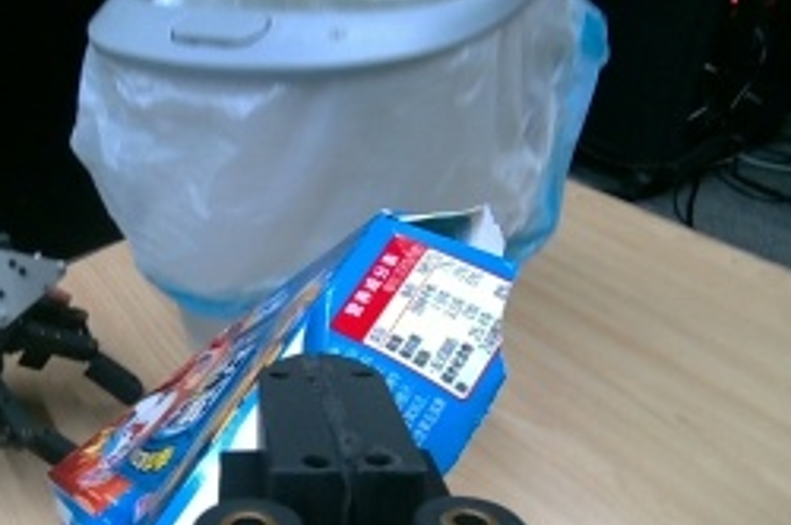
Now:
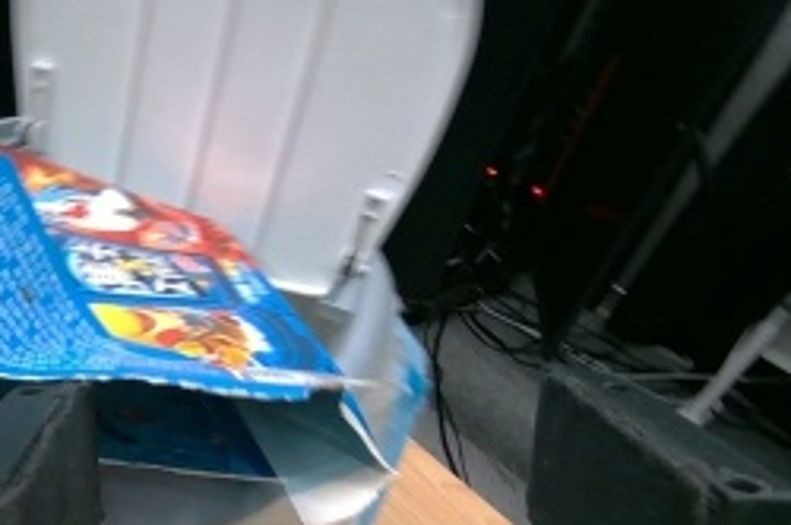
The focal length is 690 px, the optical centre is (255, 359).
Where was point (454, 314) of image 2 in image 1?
[708, 173]
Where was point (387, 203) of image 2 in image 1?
out of view
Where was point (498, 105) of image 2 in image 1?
out of view
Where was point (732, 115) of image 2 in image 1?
out of view
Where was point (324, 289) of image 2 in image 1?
out of view
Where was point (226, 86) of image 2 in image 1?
out of view
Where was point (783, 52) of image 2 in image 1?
out of view
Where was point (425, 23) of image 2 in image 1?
out of view
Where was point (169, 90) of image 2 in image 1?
out of view
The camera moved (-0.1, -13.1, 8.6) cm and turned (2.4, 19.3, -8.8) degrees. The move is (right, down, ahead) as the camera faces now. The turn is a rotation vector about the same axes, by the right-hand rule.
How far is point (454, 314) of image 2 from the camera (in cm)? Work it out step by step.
Same point in image 1: (708, 173)
Lens distortion: small
Without the rotation = (708, 173) rotated by (-2.4, -19.3, 8.8) degrees = (442, 272)
Parallax in y = 272 − 314 = -42 px
Pixels from centre = 272 − 359 = -87 px
Depth = (focal length × move down − pixels from centre × move ahead) / parallax = (690 × (-13.1) − (-87) × 8.6) / (-42) = (-9039 − (-748.2)) / (-42) = -8290.8 / (-42) = 197.4 cm
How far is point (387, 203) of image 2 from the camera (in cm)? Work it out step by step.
Same point in image 1: out of view, so can't triangulate
Depth by eye ≈ 25.1 cm
